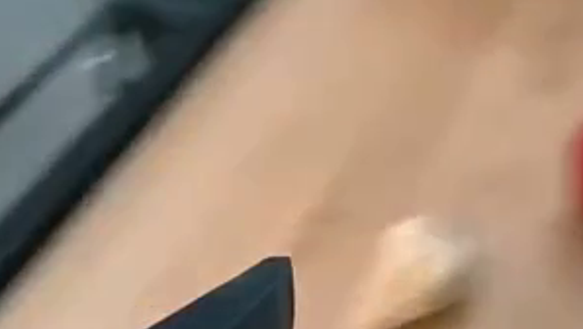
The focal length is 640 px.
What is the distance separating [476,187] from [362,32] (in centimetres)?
14.0

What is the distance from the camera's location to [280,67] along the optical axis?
0.396 m

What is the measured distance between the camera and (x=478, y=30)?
388 millimetres

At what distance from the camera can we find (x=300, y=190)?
13.10 inches

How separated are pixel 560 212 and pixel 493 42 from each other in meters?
0.130

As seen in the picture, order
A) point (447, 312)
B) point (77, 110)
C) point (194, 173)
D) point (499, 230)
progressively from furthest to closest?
point (77, 110) → point (194, 173) → point (499, 230) → point (447, 312)

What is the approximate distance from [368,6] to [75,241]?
0.750ft

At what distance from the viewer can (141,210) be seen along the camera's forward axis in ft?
1.125

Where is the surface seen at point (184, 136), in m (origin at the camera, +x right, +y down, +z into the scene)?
(-0.058, -0.016, 0.372)

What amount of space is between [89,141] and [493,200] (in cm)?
21.5

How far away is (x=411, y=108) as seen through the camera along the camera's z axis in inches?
14.01

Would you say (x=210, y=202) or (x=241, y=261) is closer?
(x=241, y=261)

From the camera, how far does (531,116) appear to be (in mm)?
337

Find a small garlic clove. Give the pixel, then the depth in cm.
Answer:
(415, 277), 25.9 cm

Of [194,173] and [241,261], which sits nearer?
[241,261]

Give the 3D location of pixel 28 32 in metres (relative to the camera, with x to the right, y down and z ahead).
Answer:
(-0.714, -0.362, 1.888)

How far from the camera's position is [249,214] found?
0.329 meters

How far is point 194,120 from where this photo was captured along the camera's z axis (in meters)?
0.378
